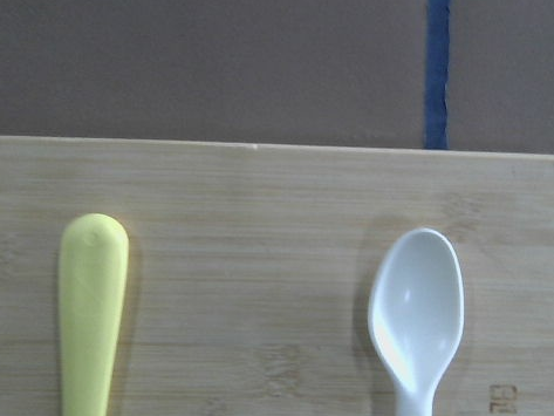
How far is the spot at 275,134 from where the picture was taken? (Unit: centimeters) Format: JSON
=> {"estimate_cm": 21.0}
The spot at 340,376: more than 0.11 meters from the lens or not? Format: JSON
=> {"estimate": true}
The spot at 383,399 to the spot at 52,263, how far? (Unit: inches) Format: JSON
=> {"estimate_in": 5.0}
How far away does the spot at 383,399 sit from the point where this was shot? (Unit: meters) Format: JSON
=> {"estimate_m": 0.195}
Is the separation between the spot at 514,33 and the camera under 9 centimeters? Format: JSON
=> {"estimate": false}
